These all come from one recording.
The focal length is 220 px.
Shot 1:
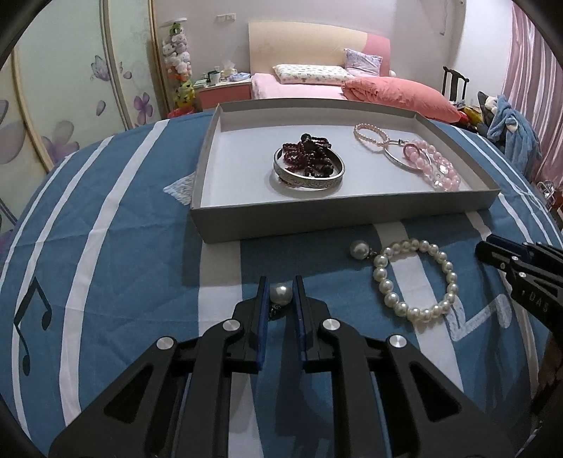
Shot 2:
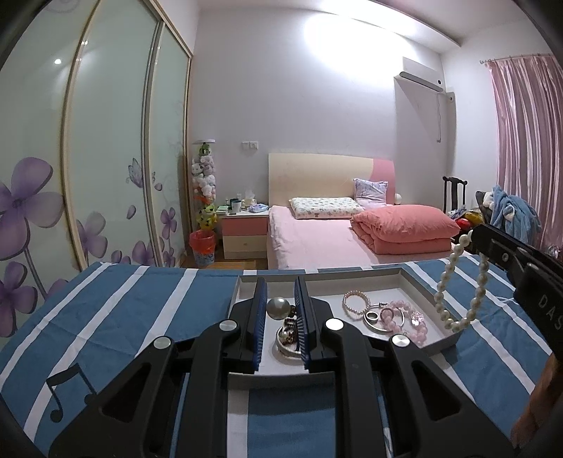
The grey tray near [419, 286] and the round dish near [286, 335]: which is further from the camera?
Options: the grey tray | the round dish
the grey tray
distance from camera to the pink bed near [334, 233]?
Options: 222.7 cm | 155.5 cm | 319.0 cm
155.5 cm
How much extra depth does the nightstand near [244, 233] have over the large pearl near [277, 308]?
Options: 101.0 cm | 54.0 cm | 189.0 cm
189.0 cm
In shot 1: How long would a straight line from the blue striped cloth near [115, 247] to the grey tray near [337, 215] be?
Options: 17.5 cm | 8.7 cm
17.5 cm
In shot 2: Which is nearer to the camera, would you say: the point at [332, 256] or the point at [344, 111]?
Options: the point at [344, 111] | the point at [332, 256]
the point at [332, 256]
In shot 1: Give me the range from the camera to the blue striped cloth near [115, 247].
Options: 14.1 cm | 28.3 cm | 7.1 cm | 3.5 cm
14.1 cm
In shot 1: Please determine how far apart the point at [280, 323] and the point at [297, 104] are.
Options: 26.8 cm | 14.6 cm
26.8 cm
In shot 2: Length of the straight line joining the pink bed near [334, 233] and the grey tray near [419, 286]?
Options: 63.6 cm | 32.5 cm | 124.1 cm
124.1 cm
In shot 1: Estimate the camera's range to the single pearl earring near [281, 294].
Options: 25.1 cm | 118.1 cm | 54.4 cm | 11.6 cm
11.6 cm
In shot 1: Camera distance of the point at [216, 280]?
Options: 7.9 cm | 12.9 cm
12.9 cm
